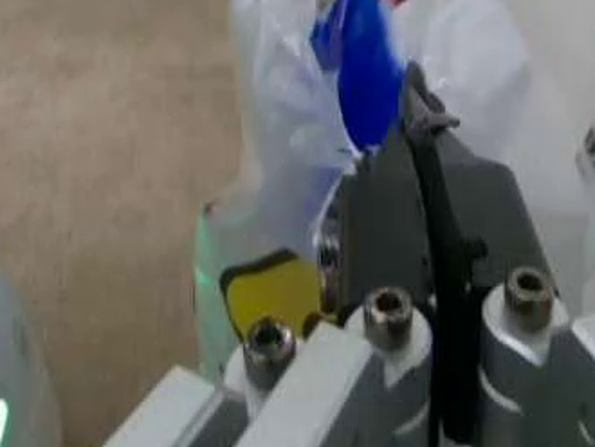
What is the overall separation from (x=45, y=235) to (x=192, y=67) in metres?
0.511

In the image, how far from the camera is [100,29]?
1540mm

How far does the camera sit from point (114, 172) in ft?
3.651

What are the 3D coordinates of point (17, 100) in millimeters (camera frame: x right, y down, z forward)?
(-602, -203, 1302)

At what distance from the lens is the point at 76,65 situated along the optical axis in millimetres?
1404

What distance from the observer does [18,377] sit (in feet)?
1.834

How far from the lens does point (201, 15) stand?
159.7 cm

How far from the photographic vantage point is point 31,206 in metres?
1.052

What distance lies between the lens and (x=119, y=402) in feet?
2.542

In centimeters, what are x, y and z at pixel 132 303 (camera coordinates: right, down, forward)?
(-23.8, 8.5, 88.9)

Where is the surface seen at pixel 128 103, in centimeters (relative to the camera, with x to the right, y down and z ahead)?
(-35.9, -19.5, 127.7)

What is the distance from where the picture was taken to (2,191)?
1081mm

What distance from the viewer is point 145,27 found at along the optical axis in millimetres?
1550
